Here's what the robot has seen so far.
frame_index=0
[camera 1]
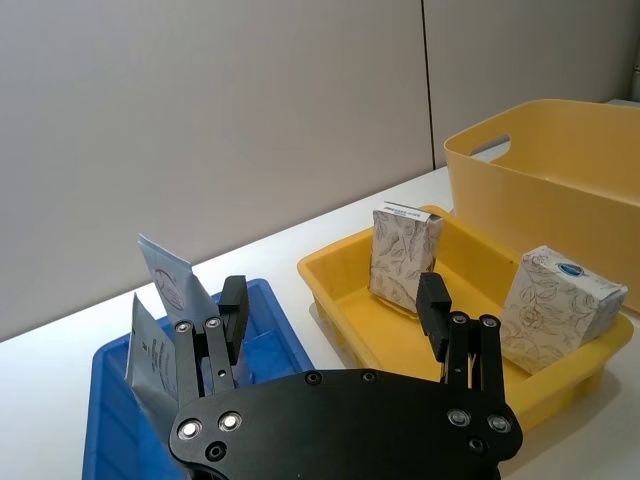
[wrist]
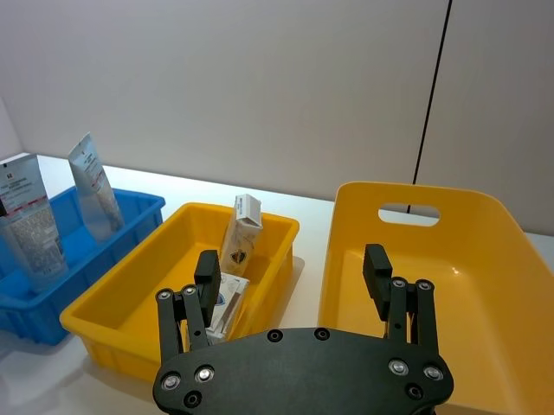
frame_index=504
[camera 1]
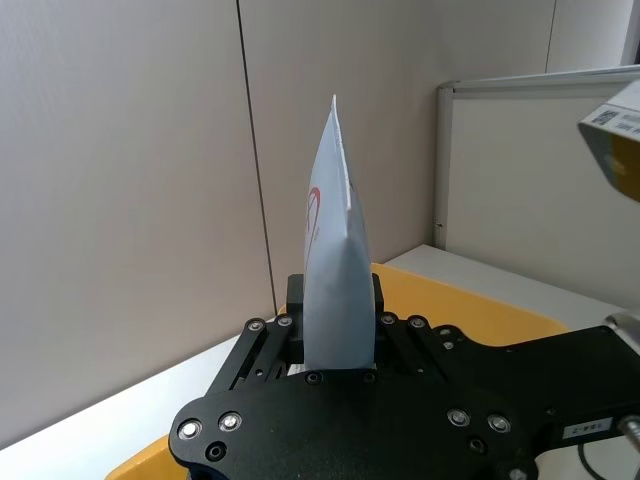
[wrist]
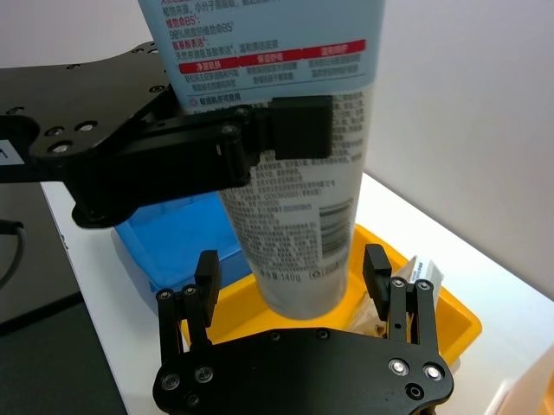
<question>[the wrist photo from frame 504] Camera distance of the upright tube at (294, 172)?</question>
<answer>5.2 in.</answer>
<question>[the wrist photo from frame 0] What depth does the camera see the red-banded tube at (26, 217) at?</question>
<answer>15.0 in.</answer>
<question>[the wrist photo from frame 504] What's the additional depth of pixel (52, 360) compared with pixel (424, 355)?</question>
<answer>37.7 in.</answer>
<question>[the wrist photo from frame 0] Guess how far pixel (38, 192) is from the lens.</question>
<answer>15.2 in.</answer>
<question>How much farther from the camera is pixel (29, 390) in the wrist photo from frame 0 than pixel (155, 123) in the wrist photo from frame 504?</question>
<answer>8.8 in.</answer>
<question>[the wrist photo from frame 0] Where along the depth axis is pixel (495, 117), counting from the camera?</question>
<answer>19.5 in.</answer>
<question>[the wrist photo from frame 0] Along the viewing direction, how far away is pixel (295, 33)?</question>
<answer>20.8 in.</answer>
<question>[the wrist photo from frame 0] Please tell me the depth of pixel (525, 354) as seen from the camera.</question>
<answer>12.9 in.</answer>
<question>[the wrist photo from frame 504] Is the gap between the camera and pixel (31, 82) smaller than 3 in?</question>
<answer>No.</answer>
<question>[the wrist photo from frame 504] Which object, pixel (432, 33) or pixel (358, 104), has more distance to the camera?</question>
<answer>Pixel (432, 33).</answer>
